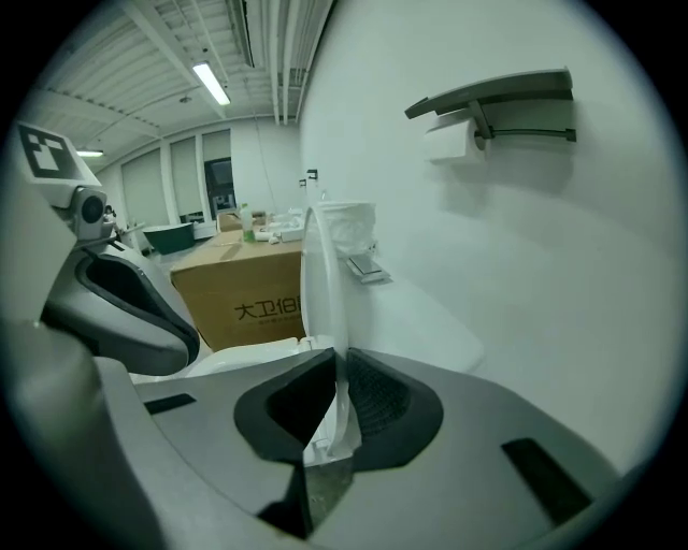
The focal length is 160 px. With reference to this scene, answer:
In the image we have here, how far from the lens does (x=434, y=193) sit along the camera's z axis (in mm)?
328

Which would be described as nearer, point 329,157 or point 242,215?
point 242,215

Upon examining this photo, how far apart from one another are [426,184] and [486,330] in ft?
1.152

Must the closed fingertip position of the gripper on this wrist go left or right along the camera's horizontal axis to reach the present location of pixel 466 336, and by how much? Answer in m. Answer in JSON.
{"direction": "right", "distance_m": 0.133}

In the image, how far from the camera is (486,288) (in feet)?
0.798

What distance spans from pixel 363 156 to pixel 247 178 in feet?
11.022

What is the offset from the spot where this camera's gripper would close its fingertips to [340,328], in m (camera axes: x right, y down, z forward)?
(0.005, -0.012, 0.005)

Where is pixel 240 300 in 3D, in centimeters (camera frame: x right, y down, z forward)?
(-40.3, 11.6, 56.5)

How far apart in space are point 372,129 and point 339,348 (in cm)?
70.9

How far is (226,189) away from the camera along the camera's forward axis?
294.0 centimetres

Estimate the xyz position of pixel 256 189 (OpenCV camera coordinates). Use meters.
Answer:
(-1.828, -1.703, 2.958)

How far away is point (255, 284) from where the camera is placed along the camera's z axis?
562 millimetres

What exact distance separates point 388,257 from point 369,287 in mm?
383

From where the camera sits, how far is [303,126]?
6.934 feet

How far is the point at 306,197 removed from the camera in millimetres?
2485

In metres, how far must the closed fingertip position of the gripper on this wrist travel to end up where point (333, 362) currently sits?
0.011

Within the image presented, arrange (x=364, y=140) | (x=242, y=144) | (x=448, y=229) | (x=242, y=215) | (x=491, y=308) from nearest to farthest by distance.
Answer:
(x=491, y=308) → (x=448, y=229) → (x=364, y=140) → (x=242, y=215) → (x=242, y=144)

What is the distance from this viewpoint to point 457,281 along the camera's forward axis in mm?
307

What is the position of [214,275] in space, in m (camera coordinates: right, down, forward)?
(-0.463, 0.018, 0.492)

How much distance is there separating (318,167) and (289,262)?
1.340m

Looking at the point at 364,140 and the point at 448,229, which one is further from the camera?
the point at 364,140

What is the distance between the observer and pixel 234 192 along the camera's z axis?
9.301 ft

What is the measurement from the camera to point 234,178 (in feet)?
8.958

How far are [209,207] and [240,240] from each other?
359.9cm

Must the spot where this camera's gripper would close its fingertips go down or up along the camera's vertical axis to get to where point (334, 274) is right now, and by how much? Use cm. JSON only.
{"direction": "up", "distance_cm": 5.0}

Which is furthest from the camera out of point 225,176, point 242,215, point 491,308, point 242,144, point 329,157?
point 225,176

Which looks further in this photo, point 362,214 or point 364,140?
point 364,140
